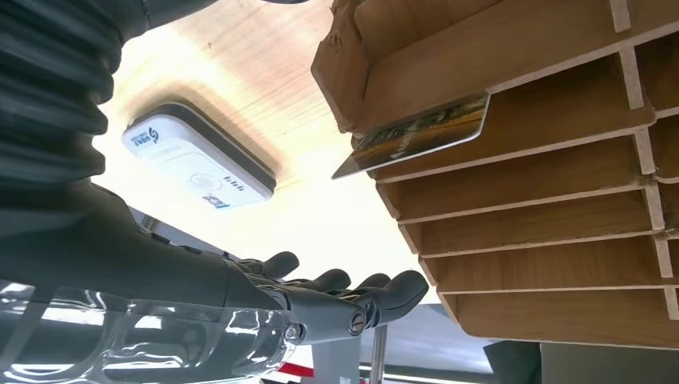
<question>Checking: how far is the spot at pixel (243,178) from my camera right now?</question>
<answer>317 mm</answer>
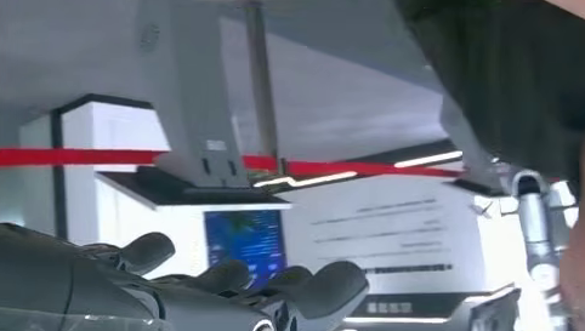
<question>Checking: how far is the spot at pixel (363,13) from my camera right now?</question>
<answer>2845 mm</answer>
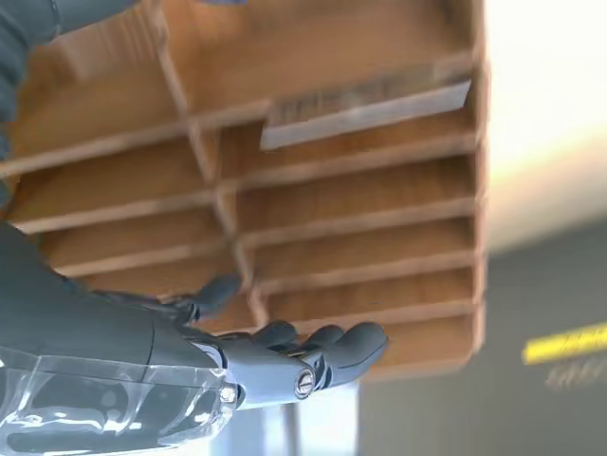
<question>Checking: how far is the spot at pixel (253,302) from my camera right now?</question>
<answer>193 mm</answer>
